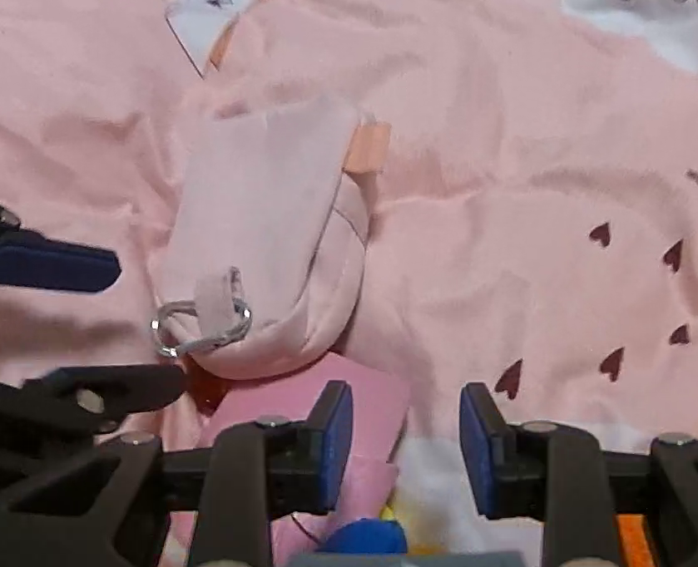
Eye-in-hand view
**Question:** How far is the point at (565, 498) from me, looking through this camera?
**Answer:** 2.8 inches

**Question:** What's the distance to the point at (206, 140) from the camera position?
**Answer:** 10.8 inches

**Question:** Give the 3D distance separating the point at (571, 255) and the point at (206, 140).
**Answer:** 6.7 inches

